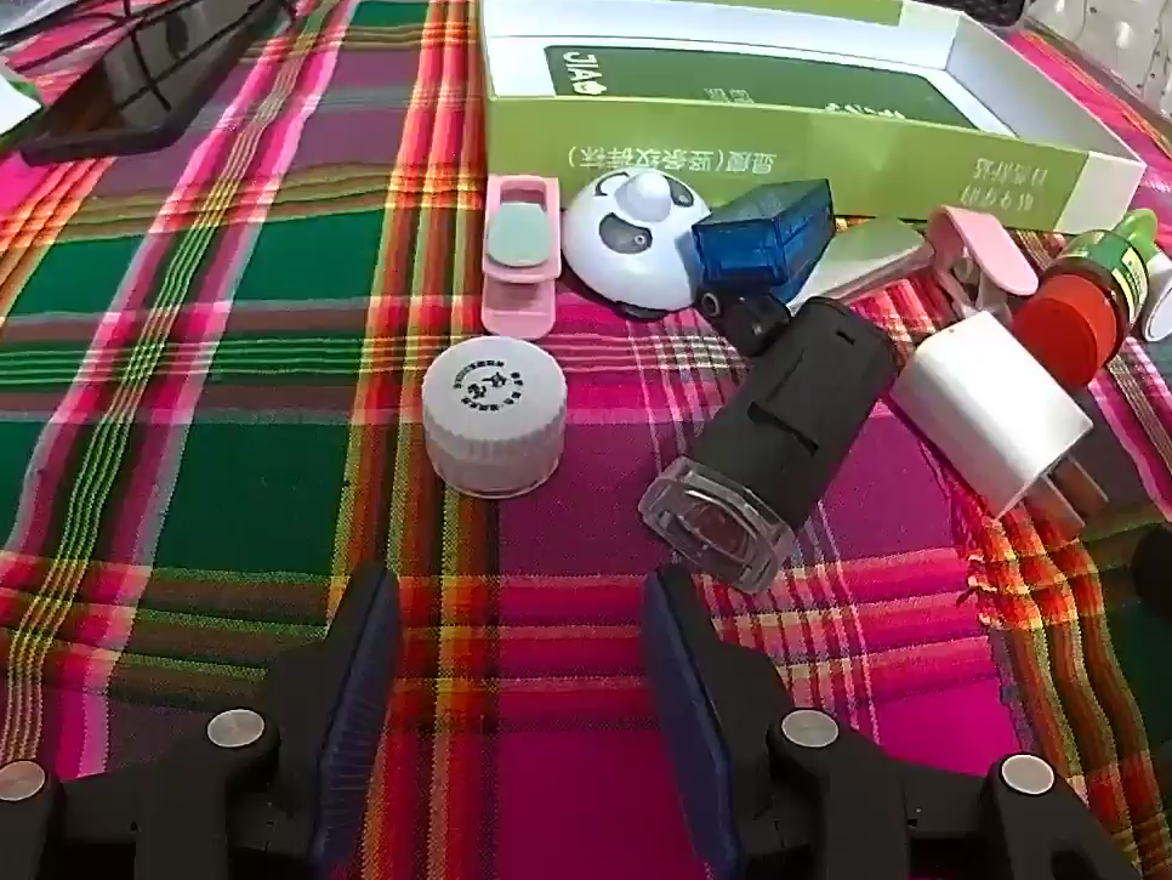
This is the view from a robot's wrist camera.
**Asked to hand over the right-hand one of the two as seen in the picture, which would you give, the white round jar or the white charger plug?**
the white charger plug

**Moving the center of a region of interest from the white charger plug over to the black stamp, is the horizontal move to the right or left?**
left

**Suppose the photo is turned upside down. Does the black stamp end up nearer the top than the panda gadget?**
yes

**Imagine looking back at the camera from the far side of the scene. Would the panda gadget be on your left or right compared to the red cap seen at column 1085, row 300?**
right

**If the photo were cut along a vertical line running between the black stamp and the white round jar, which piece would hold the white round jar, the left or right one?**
left

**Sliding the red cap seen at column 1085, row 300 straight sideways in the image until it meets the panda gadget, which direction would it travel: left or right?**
left

